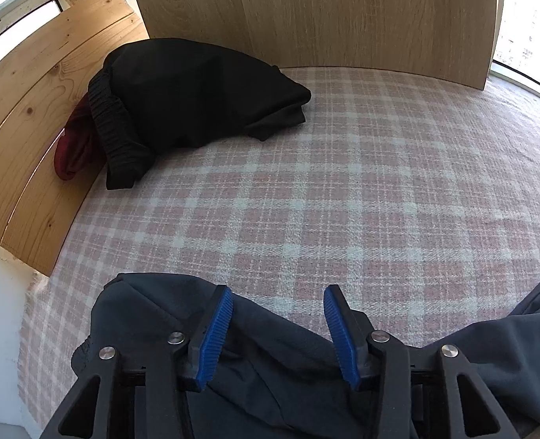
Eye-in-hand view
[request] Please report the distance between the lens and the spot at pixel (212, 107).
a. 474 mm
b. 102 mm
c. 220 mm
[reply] c. 220 mm
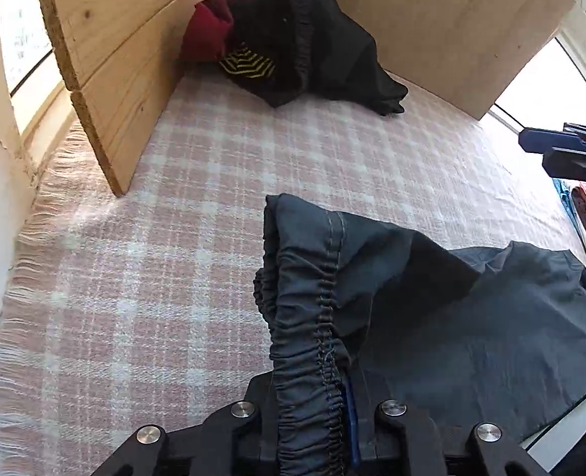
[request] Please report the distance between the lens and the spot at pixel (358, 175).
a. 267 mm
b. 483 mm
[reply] a. 267 mm
